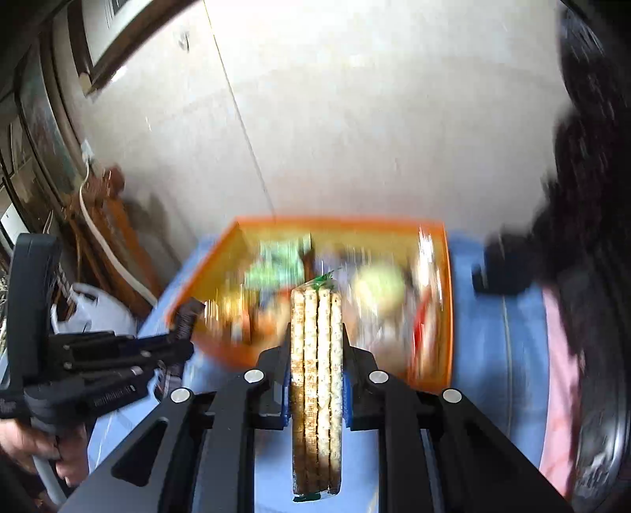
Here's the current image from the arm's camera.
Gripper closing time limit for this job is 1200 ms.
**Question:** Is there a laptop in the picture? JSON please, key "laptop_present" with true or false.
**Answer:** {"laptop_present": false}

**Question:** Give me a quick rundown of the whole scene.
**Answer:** Black gripper jaws hold a tall, pale, layered item in clear wrapping at the front. Behind it, an orange-rimmed bin full of mixed packaged items sits on blue fabric against a plain pale wall. A hand is on a black device at the left, and a robot arm or similar dark equipment runs down the right side.

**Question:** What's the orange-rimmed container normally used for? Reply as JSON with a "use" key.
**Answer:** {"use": "holding and storing items"}

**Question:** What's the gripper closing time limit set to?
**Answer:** The gripper closing time limit is 1200 ms.

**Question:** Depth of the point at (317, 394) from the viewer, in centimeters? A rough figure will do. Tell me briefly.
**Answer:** Maybe 8 cm.

